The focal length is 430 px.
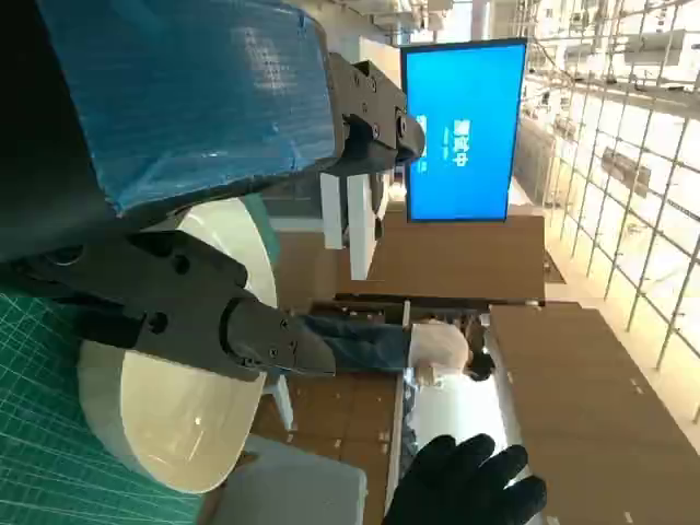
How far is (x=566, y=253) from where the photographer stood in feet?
14.609

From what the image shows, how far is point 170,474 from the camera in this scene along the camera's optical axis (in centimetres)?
33.0

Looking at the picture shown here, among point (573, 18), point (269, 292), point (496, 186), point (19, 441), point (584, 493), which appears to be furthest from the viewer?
point (573, 18)

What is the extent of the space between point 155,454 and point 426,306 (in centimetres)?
319.7

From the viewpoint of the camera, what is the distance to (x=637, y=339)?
3.347m

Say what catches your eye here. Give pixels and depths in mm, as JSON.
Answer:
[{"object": "plate", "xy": [164, 428], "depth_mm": 364}]

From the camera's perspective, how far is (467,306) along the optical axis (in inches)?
134.39

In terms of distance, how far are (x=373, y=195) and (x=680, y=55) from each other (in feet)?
11.379

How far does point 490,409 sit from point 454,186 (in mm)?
1882

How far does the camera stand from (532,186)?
15.920ft

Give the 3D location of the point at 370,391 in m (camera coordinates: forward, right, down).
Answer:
(2.533, 0.128, 0.743)

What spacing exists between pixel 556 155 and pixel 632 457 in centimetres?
347.1

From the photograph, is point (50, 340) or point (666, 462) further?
point (666, 462)

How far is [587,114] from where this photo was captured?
4.431 m

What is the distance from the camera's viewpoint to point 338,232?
58.36 inches

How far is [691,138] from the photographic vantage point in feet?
10.943

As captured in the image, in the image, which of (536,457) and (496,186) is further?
(536,457)

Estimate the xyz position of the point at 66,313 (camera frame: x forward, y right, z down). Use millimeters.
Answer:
(269, -179, 30)
